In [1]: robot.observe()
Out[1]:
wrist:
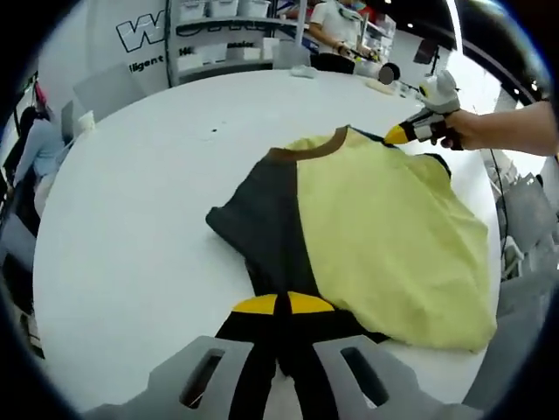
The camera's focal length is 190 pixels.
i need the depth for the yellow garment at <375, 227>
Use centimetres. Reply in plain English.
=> Roughly 16.3 cm from the viewpoint.
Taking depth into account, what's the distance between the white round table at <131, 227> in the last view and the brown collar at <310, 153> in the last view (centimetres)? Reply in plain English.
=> Just about 24.5 cm.
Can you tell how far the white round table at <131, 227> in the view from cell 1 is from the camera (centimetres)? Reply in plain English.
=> It's roughly 16.1 cm from the lens.
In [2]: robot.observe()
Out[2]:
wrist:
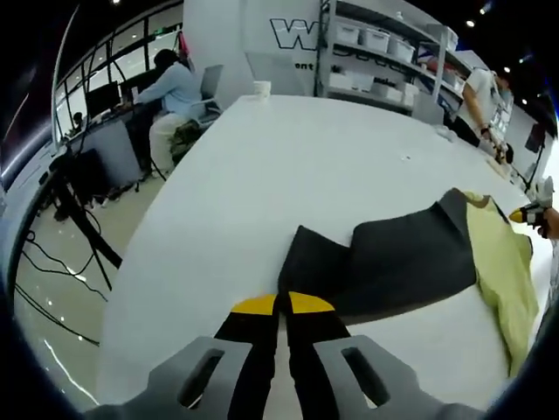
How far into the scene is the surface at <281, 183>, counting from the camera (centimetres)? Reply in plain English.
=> I'd say 25.2 cm.
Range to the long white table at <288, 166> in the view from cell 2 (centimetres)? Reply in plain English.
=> I'd estimate 28.5 cm.
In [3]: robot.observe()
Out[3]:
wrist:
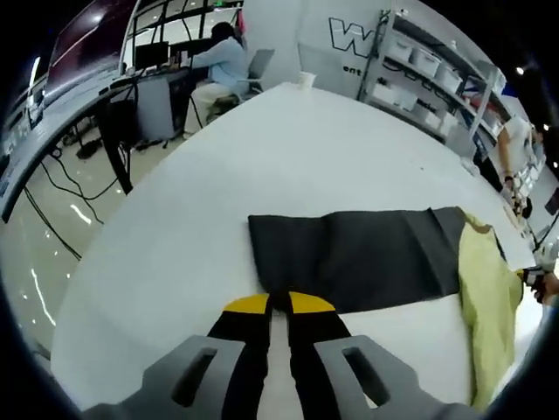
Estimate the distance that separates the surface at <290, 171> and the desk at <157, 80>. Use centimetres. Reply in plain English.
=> Around 185.3 cm, point to point.
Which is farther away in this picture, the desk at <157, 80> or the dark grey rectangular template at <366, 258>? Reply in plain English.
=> Probably the desk.
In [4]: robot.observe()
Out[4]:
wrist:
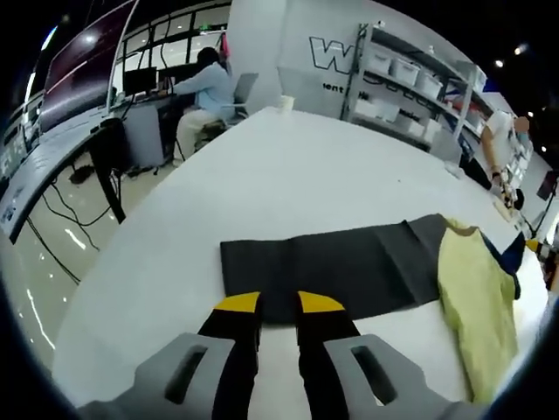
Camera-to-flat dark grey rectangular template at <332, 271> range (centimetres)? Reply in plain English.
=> 18.9 cm, roughly.
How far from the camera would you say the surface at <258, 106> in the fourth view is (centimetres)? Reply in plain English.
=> It's 217.0 cm away.
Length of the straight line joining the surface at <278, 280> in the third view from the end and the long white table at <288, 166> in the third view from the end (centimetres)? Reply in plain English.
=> About 18.8 cm apart.
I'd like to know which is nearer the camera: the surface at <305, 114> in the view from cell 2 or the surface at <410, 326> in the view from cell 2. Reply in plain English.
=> The closer one is the surface at <410, 326> in the view from cell 2.
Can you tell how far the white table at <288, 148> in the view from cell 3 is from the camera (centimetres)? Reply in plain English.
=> Somewhere near 28.8 cm.
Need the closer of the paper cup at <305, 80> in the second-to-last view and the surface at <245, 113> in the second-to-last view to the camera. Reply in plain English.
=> I'd say the surface at <245, 113> in the second-to-last view.
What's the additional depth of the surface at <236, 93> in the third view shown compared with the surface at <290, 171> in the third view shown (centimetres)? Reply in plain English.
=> Estimated 120.3 cm.
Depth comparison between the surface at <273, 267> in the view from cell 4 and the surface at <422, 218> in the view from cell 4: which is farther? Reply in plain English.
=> The surface at <422, 218> in the view from cell 4 is deeper.
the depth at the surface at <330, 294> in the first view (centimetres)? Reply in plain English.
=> Somewhere near 11.8 cm.
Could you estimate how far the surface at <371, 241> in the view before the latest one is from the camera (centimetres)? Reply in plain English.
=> Approximately 18.5 cm.
